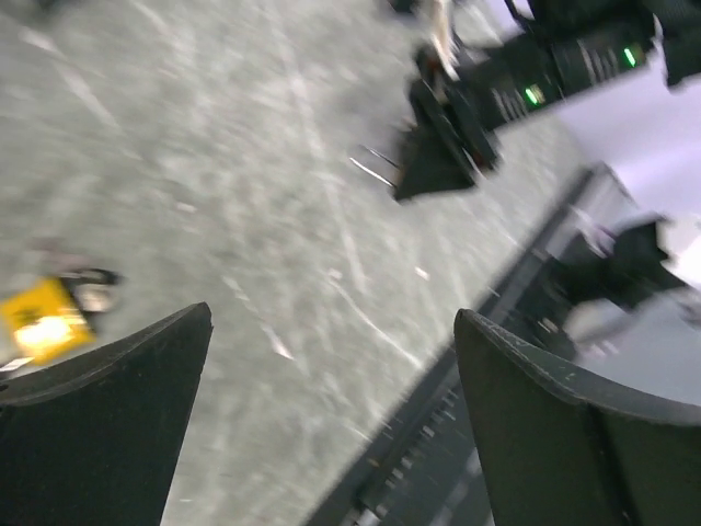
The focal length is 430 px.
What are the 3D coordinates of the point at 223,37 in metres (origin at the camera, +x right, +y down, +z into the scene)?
(-0.118, -0.216, 0.402)

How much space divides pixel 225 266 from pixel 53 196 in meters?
0.129

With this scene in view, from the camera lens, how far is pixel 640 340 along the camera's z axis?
2.134ft

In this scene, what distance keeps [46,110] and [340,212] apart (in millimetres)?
248

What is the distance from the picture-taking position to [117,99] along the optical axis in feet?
1.112

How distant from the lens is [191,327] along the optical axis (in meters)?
0.130

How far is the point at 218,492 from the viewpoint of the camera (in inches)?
12.19

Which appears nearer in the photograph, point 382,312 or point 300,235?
point 300,235

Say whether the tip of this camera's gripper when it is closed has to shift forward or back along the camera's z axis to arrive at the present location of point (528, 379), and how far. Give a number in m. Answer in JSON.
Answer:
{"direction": "back", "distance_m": 0.062}

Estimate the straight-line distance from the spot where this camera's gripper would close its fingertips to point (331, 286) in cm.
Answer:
24.9

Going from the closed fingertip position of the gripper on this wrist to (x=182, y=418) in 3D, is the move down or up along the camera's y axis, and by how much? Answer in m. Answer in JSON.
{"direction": "down", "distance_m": 0.027}

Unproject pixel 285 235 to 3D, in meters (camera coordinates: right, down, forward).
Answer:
(-0.057, -0.028, 0.386)

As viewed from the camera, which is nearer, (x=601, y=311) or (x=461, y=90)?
(x=461, y=90)

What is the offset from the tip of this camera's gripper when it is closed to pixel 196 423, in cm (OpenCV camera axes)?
(-10.6, 9.8, 16.4)

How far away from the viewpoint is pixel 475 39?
621mm

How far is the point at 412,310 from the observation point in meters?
0.440

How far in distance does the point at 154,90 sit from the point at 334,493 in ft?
1.211

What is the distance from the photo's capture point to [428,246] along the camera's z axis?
47.3 cm

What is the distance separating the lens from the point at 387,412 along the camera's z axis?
15.65 inches

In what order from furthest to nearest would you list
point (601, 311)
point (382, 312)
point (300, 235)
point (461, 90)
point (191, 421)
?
point (601, 311) → point (382, 312) → point (300, 235) → point (191, 421) → point (461, 90)

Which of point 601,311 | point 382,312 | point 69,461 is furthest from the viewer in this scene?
point 601,311

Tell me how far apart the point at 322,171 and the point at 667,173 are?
0.600 m

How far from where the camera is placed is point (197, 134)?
1.202ft

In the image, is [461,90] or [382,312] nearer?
[461,90]

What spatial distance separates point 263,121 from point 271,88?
3.9 centimetres

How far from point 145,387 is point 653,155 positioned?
815mm

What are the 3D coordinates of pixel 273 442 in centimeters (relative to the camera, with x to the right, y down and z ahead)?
(-6.0, 14.0, 33.8)
